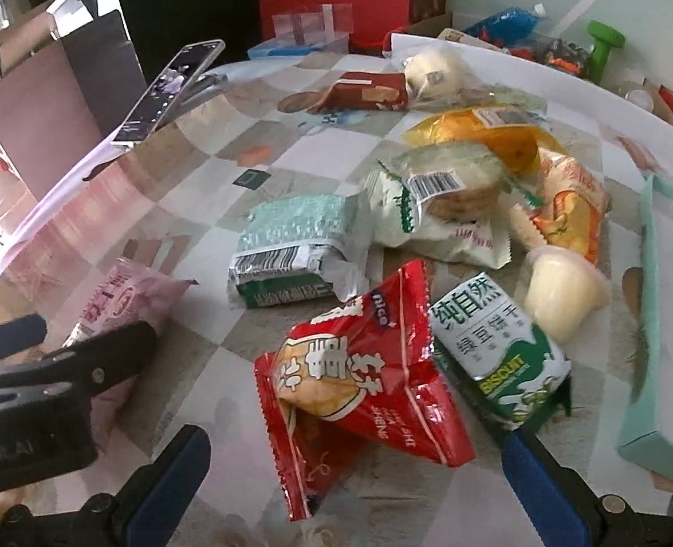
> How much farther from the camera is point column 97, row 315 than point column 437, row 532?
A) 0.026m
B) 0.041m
B
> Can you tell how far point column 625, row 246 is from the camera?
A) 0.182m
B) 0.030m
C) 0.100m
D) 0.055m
A
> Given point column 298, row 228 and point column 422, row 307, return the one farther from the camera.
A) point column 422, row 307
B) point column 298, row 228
B
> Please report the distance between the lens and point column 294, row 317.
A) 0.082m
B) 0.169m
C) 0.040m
B
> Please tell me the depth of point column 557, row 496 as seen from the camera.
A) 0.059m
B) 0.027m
A
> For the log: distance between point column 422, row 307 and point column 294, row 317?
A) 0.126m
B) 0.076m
B
